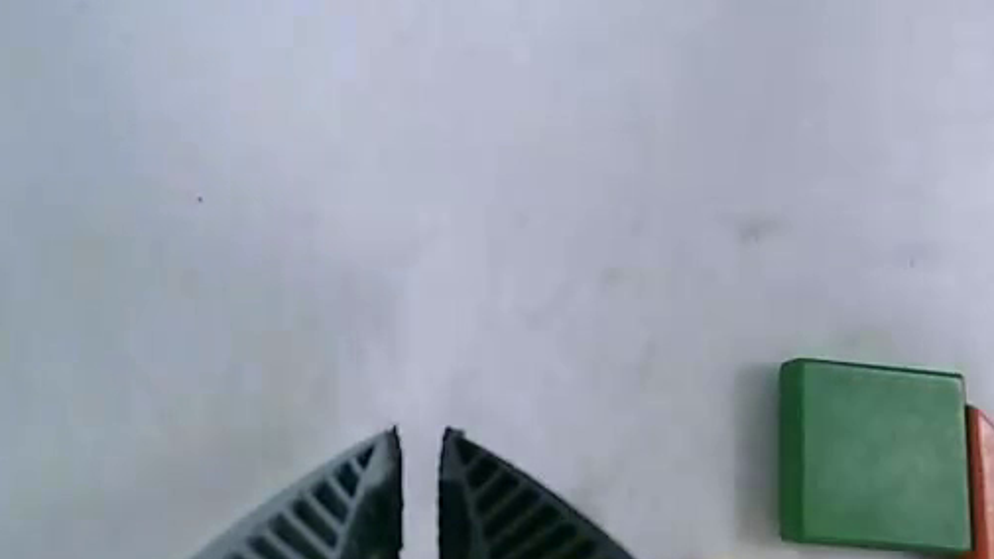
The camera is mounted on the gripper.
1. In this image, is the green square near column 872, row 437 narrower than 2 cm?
no
